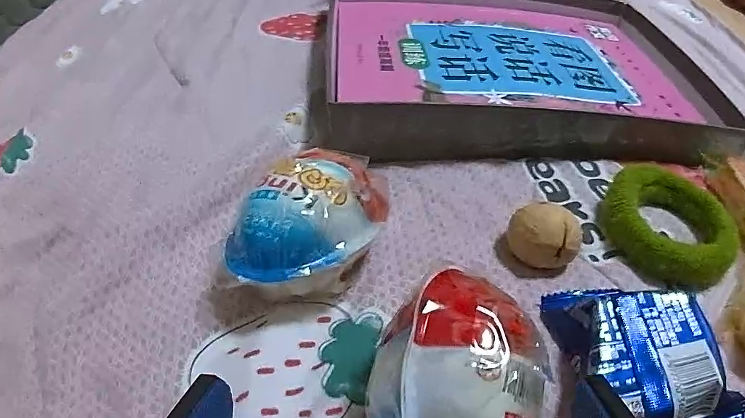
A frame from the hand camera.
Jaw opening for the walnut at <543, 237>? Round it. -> About 3 centimetres across.
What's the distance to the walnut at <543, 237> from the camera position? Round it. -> Close to 18 centimetres.
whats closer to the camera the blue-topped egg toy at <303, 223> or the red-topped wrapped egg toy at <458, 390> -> Pretty sure it's the red-topped wrapped egg toy.
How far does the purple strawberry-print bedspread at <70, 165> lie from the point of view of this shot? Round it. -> Roughly 21 centimetres.
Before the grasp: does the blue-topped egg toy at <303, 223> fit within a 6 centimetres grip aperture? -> Yes.
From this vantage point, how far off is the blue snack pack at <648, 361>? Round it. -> That's 14 centimetres.
